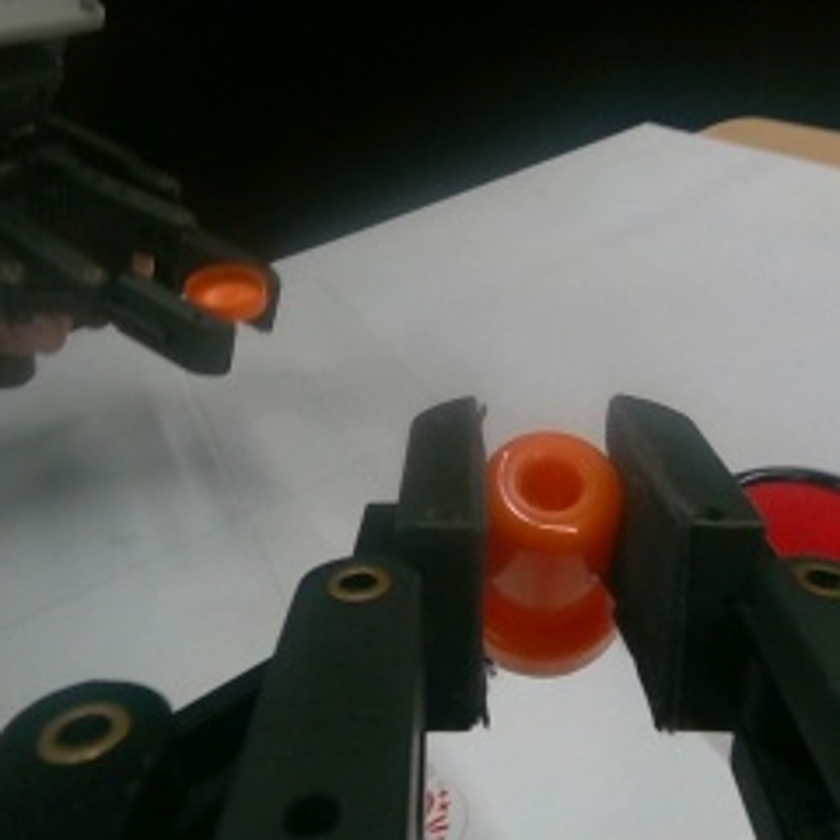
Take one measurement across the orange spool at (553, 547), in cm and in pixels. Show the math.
Real size ≈ 3.1 cm
Edges: (550, 674), (556, 432)
Size in pixels = sqrt((556 - 550)^2 + (674 - 432)^2) = 242 px
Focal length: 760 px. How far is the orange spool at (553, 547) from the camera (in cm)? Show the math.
Distance = focal length * real size / size in pixels = 760 * 3.1 / 242 = 9.7 cm
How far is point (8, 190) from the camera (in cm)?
24.8
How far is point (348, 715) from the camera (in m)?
0.05
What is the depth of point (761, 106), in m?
0.98
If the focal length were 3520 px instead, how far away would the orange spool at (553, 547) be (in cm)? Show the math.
Distance = focal length * real size / size in pixels = 3520 * 3.1 / 242 = 45.1 cm
